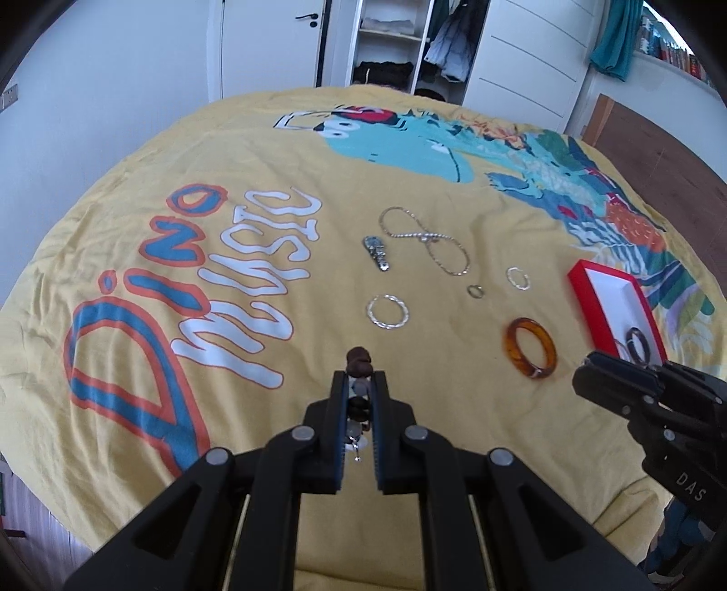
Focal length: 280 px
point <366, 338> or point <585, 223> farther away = Point <585, 223>.
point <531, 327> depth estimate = 285 mm.
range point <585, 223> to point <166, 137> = 1135 mm.
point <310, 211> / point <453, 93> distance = 1764 mm.
